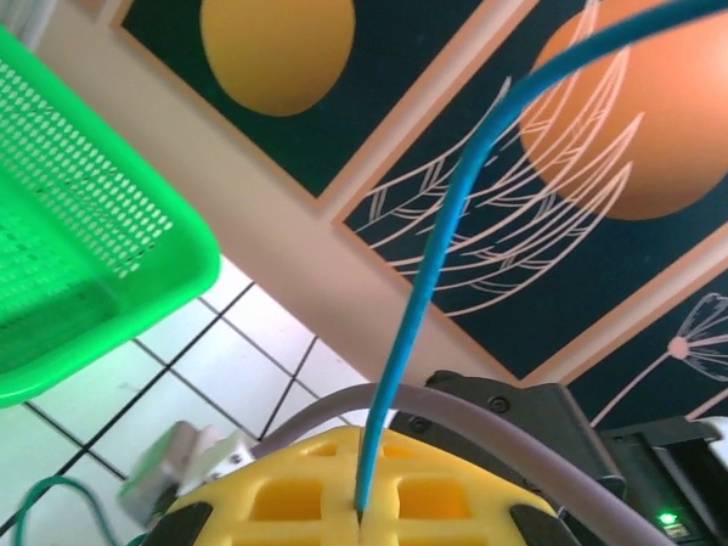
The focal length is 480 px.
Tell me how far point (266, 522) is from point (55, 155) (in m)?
0.441

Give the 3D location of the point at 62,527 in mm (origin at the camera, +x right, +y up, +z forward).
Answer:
(-173, -146, 268)

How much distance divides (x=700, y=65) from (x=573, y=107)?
11.9cm

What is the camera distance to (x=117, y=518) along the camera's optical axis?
0.291 metres

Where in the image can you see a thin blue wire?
(447, 224)

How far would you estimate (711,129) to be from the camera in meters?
0.491

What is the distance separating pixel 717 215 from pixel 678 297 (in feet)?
0.321

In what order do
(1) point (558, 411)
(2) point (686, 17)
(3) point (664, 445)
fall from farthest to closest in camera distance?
(3) point (664, 445) → (1) point (558, 411) → (2) point (686, 17)

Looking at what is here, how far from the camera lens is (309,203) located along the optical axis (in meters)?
0.593

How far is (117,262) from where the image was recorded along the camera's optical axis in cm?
40.7

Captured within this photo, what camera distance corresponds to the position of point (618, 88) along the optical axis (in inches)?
19.45

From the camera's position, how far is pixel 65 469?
11.41 inches

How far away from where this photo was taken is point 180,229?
391 mm

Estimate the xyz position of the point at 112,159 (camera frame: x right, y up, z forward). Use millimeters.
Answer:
(-209, 94, 393)

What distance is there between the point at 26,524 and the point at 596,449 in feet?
0.958

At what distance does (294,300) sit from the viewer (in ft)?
2.075

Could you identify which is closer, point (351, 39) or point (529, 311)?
point (351, 39)

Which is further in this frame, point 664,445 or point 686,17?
point 664,445
